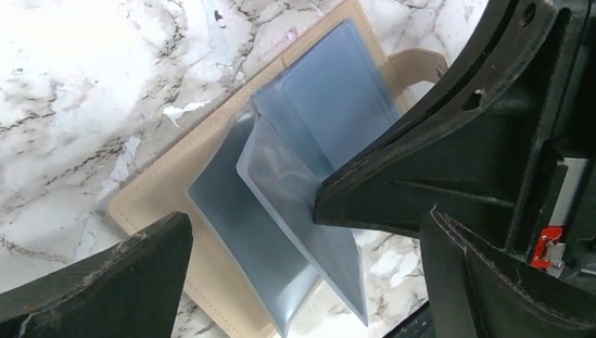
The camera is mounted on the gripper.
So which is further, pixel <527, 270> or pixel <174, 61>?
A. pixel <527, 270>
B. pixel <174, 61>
B
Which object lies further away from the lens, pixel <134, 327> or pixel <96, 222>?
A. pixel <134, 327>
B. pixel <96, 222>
B
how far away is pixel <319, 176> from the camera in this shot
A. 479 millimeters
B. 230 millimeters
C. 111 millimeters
B
